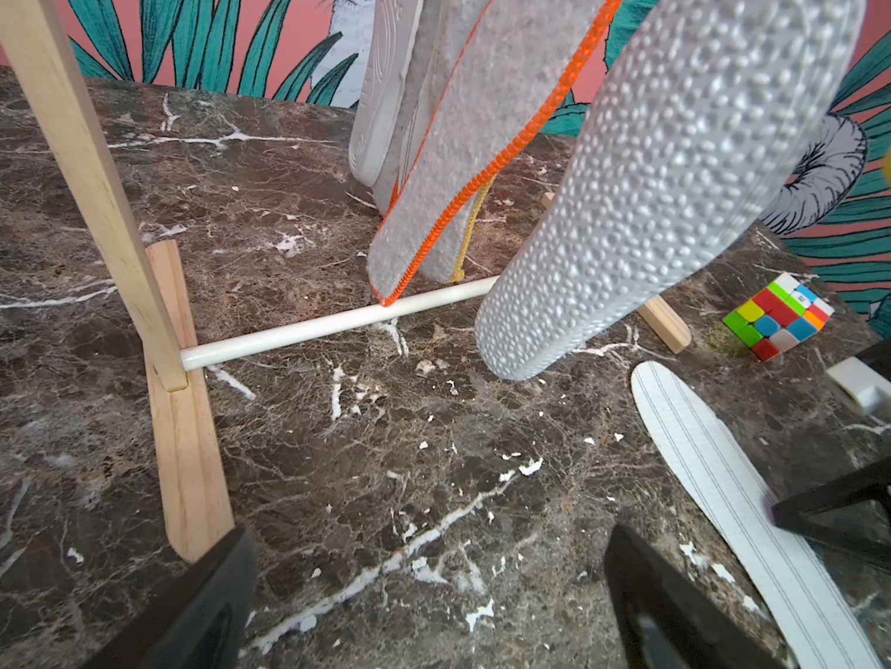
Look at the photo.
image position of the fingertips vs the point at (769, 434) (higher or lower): lower
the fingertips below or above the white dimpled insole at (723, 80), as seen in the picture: below
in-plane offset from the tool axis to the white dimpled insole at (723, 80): right: 99 mm, then up: 96 mm
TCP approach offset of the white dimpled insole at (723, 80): 88 mm
